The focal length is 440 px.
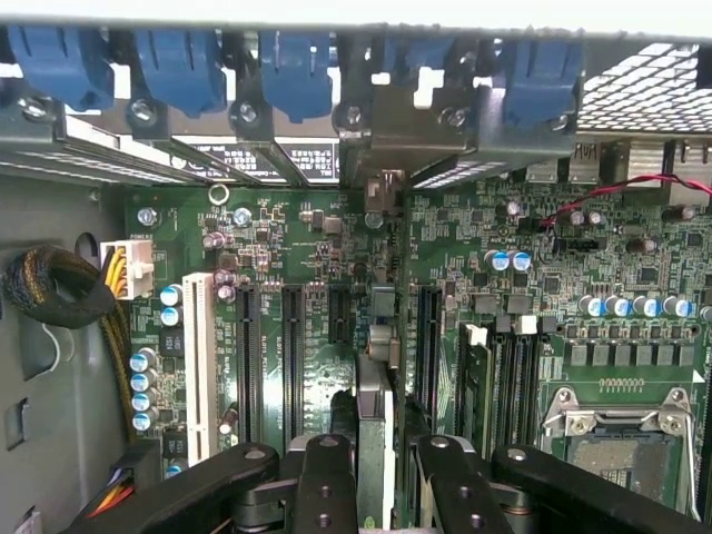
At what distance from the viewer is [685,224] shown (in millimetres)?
202

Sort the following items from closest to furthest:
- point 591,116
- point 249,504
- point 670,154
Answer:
1. point 249,504
2. point 591,116
3. point 670,154

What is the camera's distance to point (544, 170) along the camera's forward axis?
0.595 ft

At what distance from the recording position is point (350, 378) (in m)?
0.204

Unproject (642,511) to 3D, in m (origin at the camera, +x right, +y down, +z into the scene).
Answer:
(0.052, 0.044, 0.079)

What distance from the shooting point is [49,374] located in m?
0.157

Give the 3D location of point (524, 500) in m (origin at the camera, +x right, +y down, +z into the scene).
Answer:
(0.036, 0.049, 0.093)

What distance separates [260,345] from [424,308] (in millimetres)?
77

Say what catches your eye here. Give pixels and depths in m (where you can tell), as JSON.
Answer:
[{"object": "gpu", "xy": [377, 427]}, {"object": "green motherboard", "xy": [324, 279], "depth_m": 0.199}, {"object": "square silver processor socket", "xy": [623, 427], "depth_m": 0.210}]

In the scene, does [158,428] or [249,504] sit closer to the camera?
[249,504]

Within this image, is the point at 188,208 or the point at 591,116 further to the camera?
the point at 188,208

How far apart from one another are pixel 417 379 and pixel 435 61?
15.2 cm

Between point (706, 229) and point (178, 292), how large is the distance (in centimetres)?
24.5

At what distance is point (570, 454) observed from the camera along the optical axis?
0.689ft

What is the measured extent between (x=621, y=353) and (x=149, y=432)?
22.2 cm

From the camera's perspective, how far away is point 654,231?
202 millimetres

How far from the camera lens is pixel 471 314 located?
203mm

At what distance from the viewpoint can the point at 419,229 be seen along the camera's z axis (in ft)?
0.651
